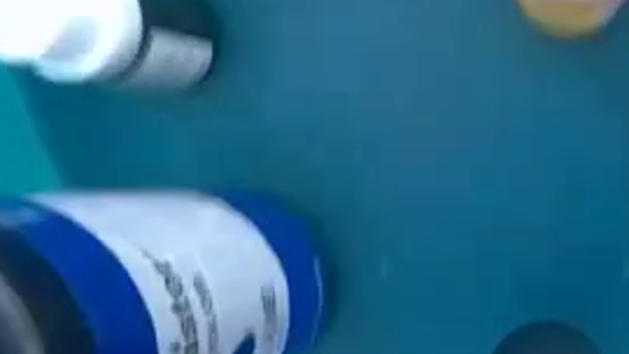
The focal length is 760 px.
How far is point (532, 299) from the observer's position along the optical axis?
0.13m

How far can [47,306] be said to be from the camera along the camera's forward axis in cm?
8.3

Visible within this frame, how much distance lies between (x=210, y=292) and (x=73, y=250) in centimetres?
2.0

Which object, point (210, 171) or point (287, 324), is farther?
point (210, 171)

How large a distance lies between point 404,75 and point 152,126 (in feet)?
0.16

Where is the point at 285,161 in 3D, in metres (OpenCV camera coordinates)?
(-0.005, -0.002, 0.143)

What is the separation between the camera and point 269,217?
0.433 feet

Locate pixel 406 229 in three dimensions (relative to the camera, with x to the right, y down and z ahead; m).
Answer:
(0.017, 0.010, 0.137)

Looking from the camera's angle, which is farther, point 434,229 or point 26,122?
point 26,122

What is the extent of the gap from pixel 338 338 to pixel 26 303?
0.233 feet

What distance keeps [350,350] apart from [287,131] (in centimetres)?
4.2

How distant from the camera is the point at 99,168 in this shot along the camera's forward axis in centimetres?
15.4

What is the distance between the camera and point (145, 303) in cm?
9.5

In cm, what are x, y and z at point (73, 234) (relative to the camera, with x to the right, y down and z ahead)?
(-2.7, 0.7, 9.5)

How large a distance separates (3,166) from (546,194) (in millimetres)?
103

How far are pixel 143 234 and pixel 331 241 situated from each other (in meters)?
0.04

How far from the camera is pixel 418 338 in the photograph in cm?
13.7

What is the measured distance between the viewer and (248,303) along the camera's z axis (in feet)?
0.37

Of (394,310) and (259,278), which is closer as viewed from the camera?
(259,278)

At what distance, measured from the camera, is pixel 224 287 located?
0.357 feet

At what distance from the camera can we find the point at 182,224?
11.2 centimetres
